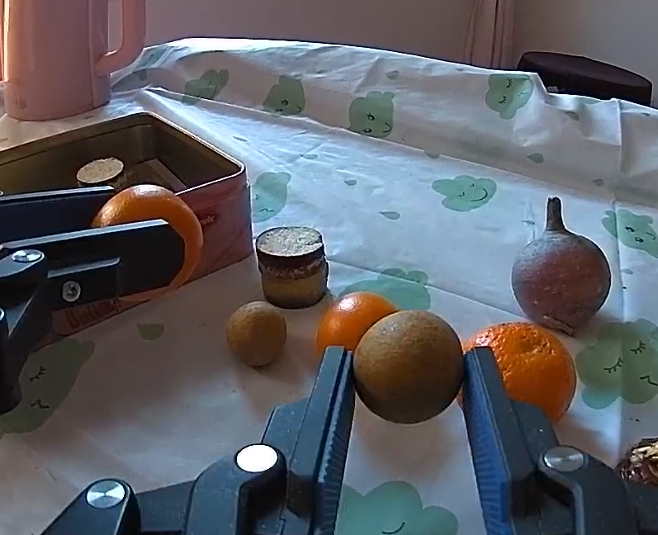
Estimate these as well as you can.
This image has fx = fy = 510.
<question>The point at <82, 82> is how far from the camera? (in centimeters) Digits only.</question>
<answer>48.9</answer>
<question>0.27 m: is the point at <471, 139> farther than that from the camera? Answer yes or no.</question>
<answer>Yes.</answer>
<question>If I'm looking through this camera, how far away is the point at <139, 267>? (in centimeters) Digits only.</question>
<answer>12.7</answer>
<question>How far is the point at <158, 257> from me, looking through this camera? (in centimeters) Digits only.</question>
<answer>13.1</answer>
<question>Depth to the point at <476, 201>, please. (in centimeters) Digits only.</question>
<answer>34.0</answer>
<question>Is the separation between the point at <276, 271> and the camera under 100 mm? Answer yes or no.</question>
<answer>No.</answer>
